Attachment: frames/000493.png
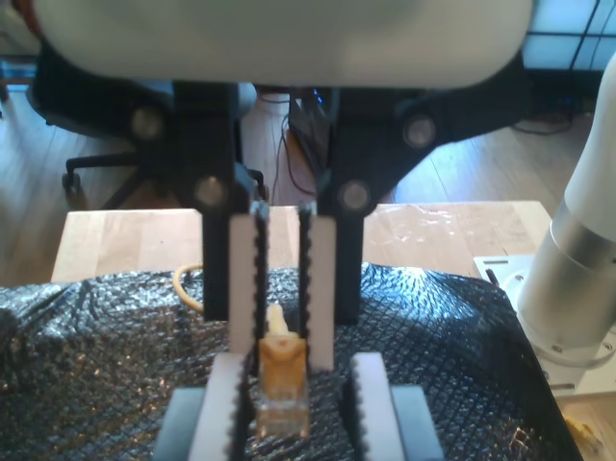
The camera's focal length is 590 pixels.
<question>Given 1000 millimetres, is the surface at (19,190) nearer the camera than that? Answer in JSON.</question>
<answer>{"estimate": false}</answer>
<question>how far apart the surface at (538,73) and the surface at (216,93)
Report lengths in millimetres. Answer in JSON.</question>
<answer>{"estimate_mm": 2525}</answer>
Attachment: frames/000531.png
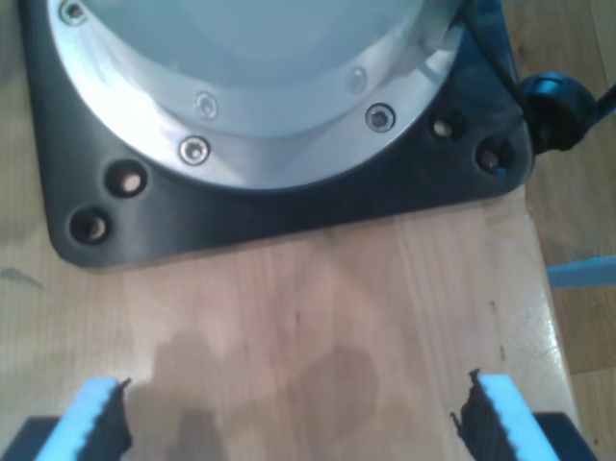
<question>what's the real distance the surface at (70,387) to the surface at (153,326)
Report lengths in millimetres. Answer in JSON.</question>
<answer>{"estimate_mm": 29}</answer>
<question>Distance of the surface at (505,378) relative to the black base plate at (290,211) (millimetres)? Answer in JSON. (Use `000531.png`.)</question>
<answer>{"estimate_mm": 71}</answer>
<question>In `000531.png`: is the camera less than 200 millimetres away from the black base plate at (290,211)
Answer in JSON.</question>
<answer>{"estimate": true}</answer>
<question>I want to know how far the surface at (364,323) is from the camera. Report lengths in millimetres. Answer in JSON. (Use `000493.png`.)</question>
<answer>{"estimate_mm": 500}</answer>
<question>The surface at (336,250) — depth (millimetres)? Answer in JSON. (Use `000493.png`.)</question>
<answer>{"estimate_mm": 152}</answer>
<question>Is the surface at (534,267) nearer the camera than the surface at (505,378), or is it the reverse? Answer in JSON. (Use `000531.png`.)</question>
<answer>{"estimate": "surface at (505,378)"}</answer>
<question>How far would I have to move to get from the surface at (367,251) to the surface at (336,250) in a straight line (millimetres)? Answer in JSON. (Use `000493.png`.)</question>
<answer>{"estimate_mm": 536}</answer>
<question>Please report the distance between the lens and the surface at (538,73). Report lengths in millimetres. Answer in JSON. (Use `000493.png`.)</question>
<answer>{"estimate_mm": 2390}</answer>
